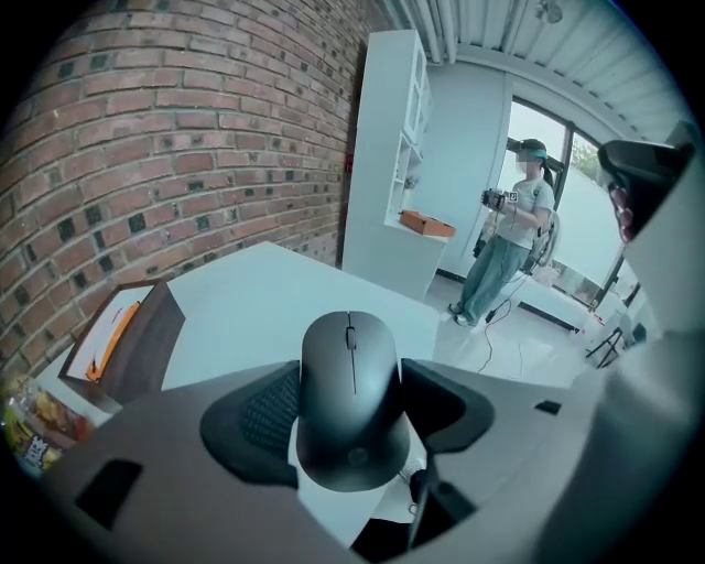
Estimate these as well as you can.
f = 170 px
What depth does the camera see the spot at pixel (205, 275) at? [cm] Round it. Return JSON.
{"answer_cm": 35}
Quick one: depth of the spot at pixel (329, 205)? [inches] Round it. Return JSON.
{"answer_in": 36}
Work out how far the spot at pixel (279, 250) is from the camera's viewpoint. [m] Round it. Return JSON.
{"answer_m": 0.51}
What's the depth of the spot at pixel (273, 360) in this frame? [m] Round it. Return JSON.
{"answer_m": 0.21}
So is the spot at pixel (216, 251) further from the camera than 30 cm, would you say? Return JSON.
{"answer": true}
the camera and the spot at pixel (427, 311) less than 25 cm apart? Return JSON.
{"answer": false}
